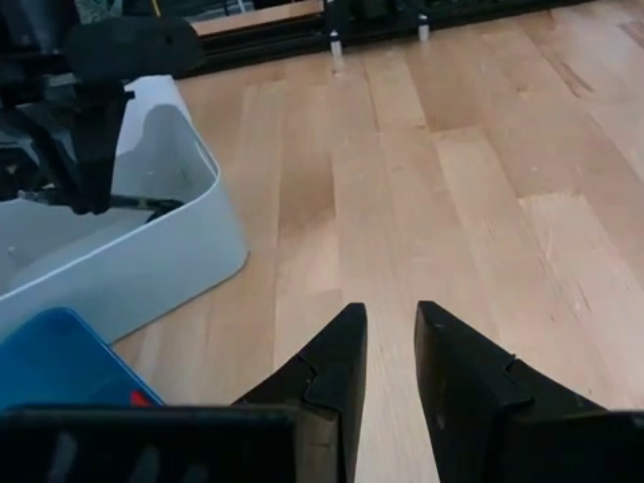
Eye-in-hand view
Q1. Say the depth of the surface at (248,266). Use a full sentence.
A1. The camera is separated from the surface at (248,266) by 332 millimeters.

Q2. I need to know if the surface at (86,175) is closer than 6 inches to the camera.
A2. No.

